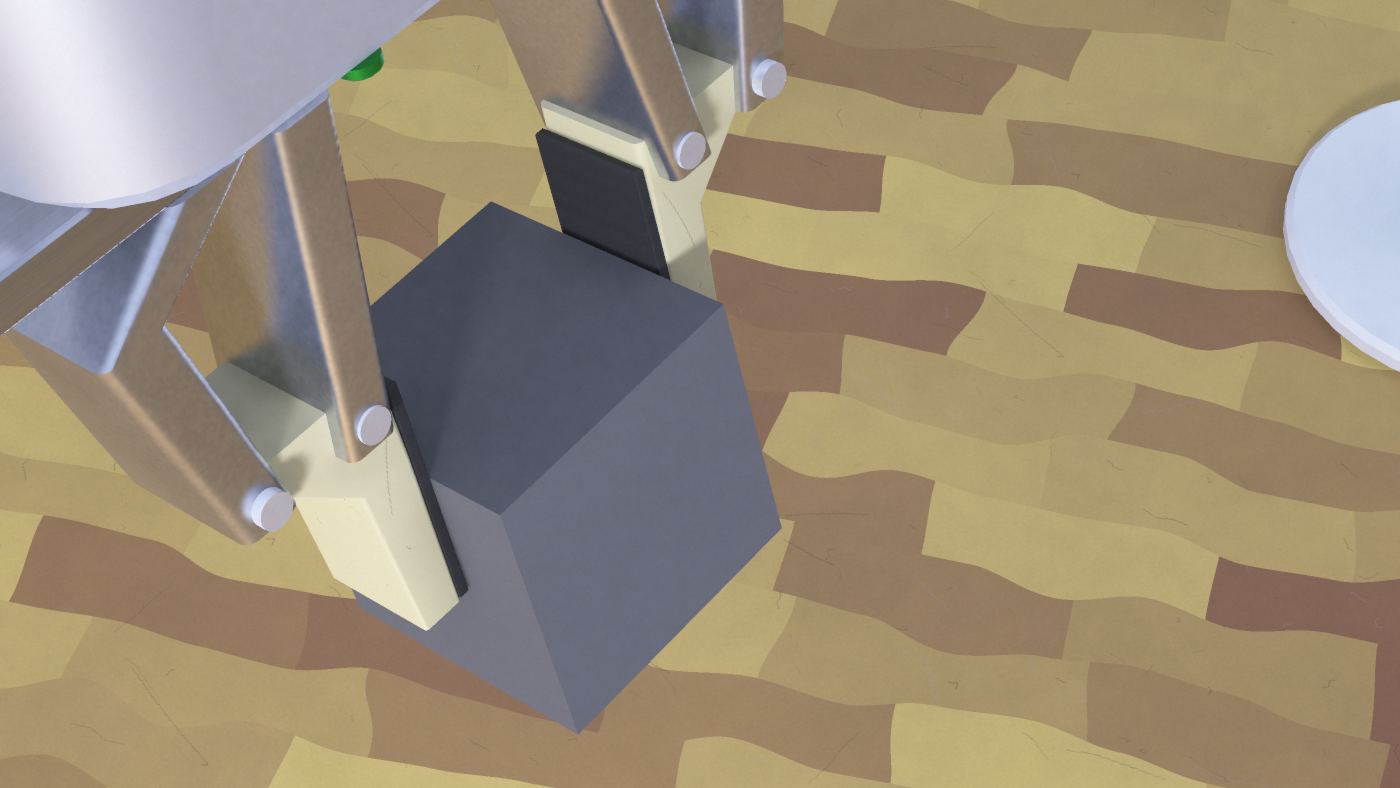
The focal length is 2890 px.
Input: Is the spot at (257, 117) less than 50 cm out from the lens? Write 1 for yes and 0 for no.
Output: 1
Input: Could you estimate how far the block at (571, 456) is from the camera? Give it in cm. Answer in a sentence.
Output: The depth is 32.9 cm.
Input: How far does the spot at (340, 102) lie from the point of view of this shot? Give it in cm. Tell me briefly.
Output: About 87.1 cm.
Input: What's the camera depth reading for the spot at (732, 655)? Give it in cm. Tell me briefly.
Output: Around 74.4 cm.
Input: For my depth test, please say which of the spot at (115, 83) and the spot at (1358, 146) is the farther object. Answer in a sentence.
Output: The farther one is the spot at (1358, 146).
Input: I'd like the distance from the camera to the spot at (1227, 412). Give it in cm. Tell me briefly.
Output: Estimated at 79.4 cm.
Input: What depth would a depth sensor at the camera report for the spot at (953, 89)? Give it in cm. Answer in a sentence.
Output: That's 87.4 cm.
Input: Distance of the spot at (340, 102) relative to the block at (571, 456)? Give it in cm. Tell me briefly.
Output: Straight line: 55.8 cm.
